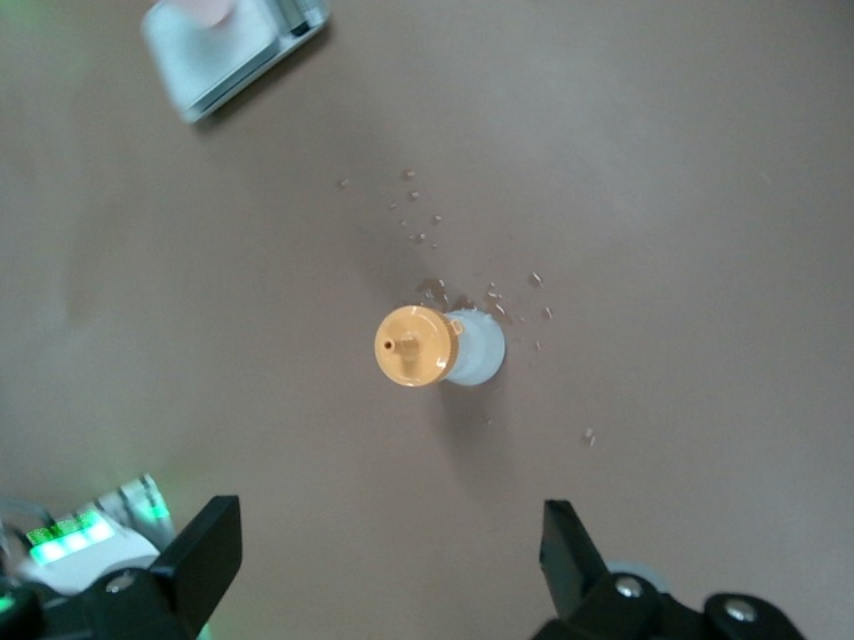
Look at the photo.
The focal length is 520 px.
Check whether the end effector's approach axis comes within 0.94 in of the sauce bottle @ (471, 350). No
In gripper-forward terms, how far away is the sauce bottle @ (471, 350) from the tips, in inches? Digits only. 7.3
